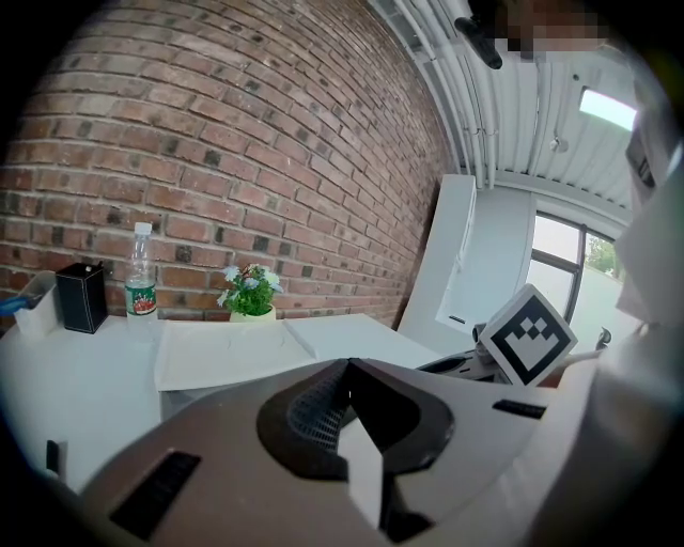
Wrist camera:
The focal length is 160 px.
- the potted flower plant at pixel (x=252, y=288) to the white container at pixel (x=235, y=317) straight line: 7.9 cm.
